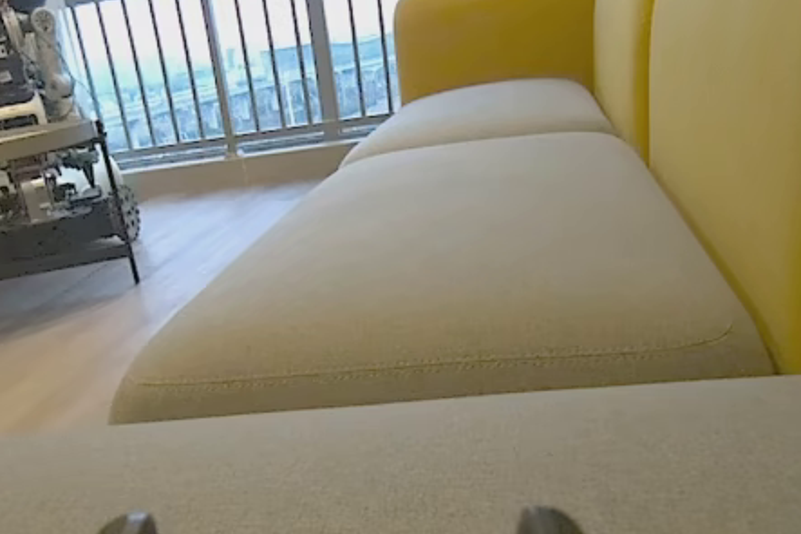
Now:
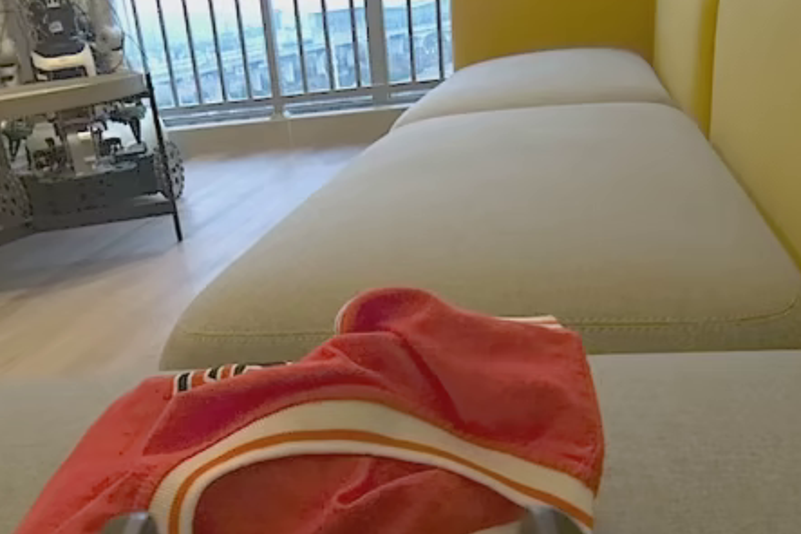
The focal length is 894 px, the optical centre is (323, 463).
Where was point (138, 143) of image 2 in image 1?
[92, 188]
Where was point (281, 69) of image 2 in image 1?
[233, 108]
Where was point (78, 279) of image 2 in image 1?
[36, 326]
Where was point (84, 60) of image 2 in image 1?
[34, 108]
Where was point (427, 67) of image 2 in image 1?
[376, 101]
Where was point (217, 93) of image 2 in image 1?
[171, 134]
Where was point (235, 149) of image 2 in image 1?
[191, 189]
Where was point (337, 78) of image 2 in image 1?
[289, 115]
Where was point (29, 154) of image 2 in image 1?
out of view
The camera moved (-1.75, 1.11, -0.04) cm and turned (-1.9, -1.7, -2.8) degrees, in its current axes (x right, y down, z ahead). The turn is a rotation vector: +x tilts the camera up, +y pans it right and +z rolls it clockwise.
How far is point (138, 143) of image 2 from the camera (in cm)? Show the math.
Match in image 1: (92, 188)
Lens distortion: small
Corrected for the turn = (92, 188) rotated by (1.9, 1.7, 2.8) degrees = (132, 147)
Parallax in x = 132 − 138 = -6 px, too small to triangulate
Depth by eye ≈ 324.1 cm
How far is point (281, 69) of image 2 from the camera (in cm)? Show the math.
Match in image 1: (233, 108)
Lens distortion: small
Corrected for the turn = (233, 108) rotated by (1.9, 1.7, 2.8) degrees = (277, 71)
Parallax in x = 277 − 281 = -4 px, too small to triangulate
Depth by eye ≈ 415.9 cm
